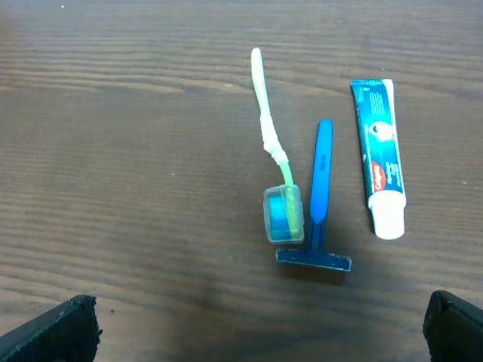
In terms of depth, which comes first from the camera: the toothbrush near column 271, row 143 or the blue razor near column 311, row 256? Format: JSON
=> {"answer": "blue razor"}
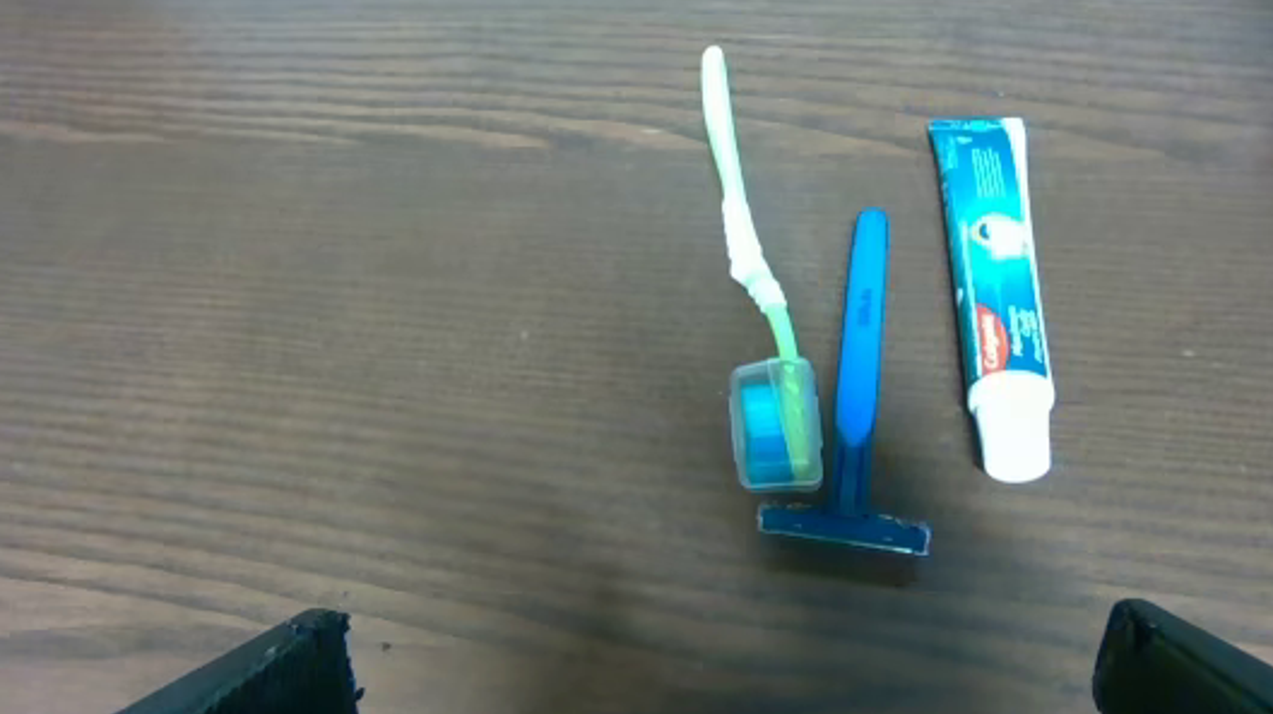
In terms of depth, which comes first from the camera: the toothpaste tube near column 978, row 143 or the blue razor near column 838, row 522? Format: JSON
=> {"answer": "blue razor"}
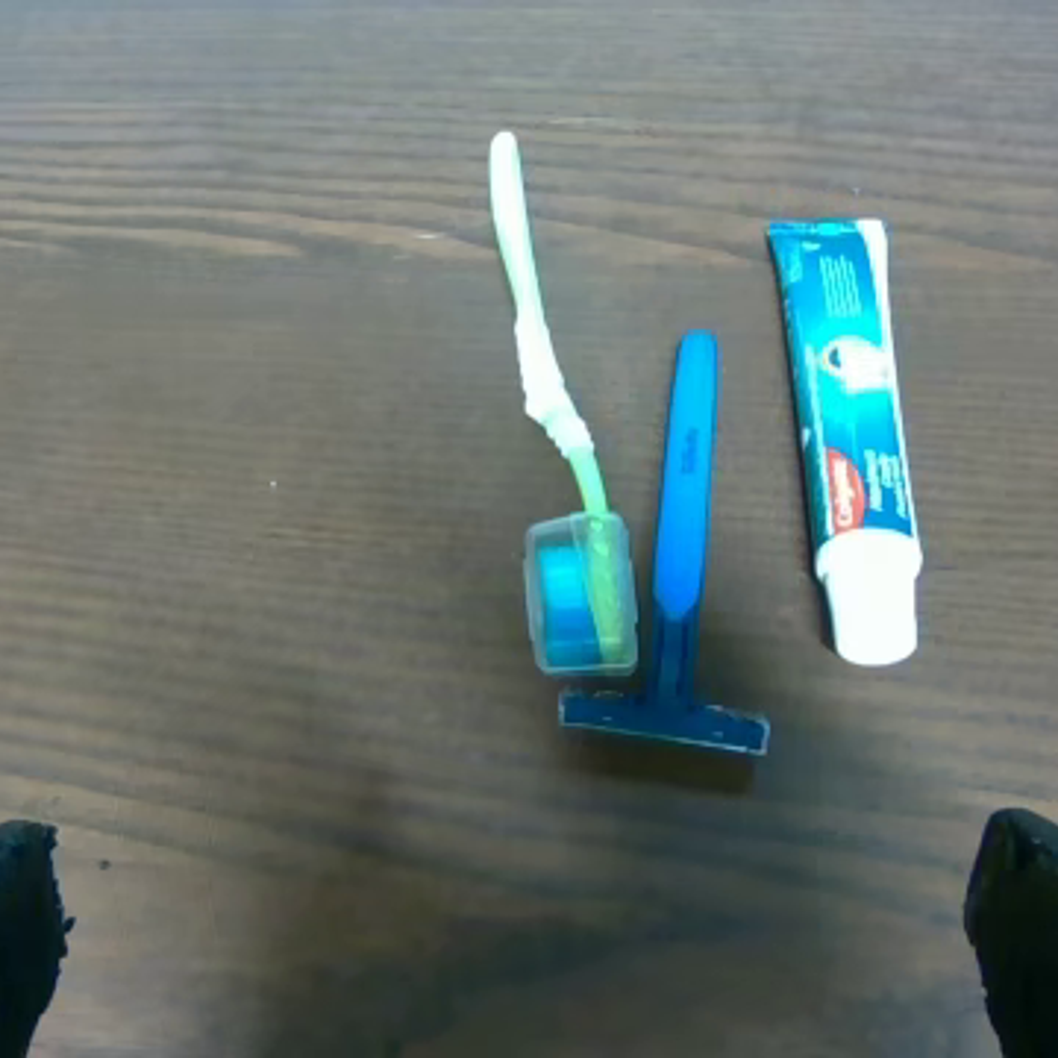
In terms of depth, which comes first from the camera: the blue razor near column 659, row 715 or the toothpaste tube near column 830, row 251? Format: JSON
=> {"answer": "blue razor"}
